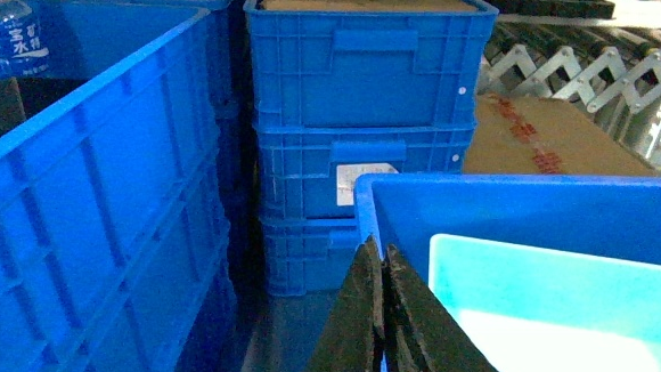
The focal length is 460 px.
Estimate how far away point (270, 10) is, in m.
0.556
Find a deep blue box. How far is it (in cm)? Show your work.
Location: (331, 69)
Opposite edges: (252, 45), (481, 52)
Size in pixels = √((481 - 252)² + (52 - 45)²) = 229 px
Actual size ≈ 30.1 cm
Distance from the camera = focal length × actual size / size in pixels = 460 × 30.1 / 229 = 60.5 cm
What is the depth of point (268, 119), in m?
0.620
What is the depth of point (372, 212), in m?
0.440
